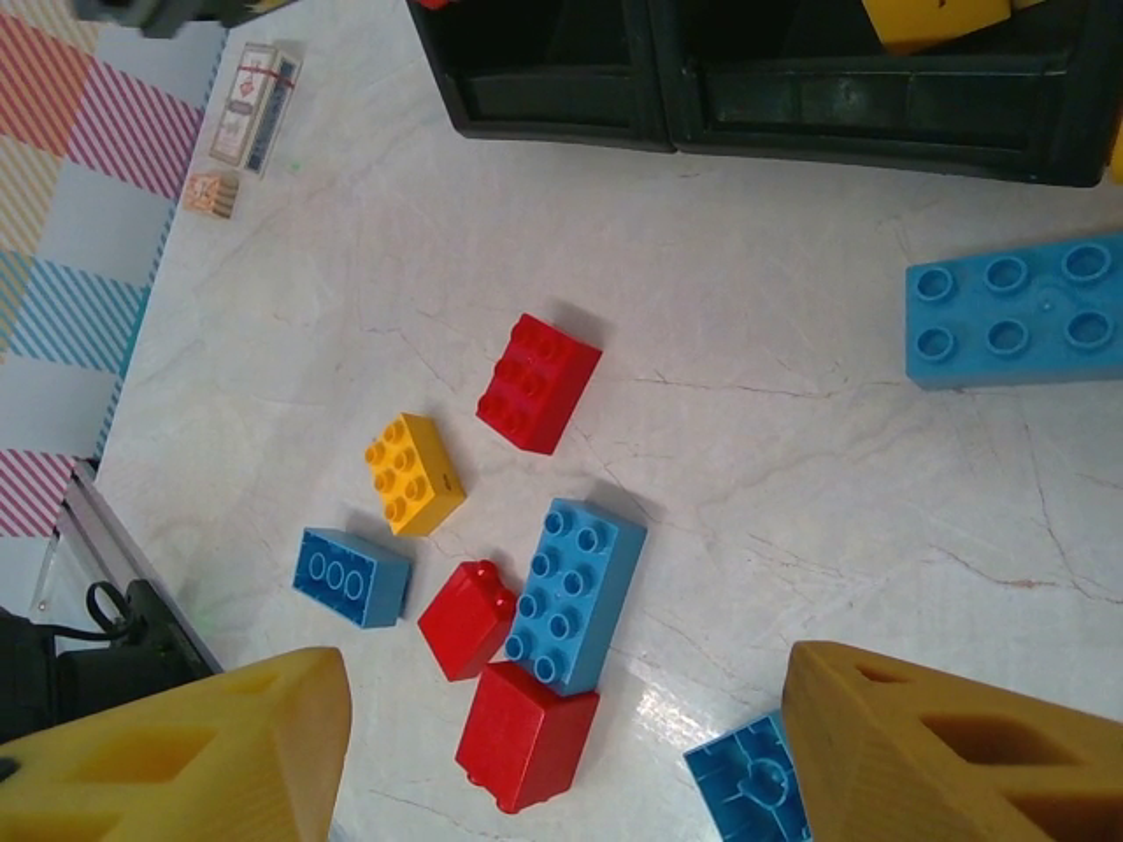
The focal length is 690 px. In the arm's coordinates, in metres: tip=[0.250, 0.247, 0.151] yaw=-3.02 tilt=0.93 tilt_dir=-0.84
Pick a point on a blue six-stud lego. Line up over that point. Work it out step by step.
Blue six-stud lego: pixel (1016, 313)
Where the gripper would land: (856, 637)
Offset right in the image ≈ 0.053 m
Offset up in the image ≈ 0.079 m
Image right, in the arm's axes = (cos(yaw), sin(yaw)) = (cos(-3.02), sin(-3.02)) = (-0.993, -0.121)
Image up, in the arm's axes = (-sin(yaw), cos(yaw)) = (0.121, -0.993)
Move = offset right · image right + offset up · image up = 0.053 · (-0.993, -0.121) + 0.079 · (0.121, -0.993) = (-0.043, -0.085) m
Target = tip + move = (0.250, 0.247) + (-0.043, -0.085) = (0.207, 0.162) m
Distance to move = √((-0.043)² + (-0.085)²) = 0.095 m
Lined up already (within 0.02 m)? 0.095 ≥ 0.02, so no
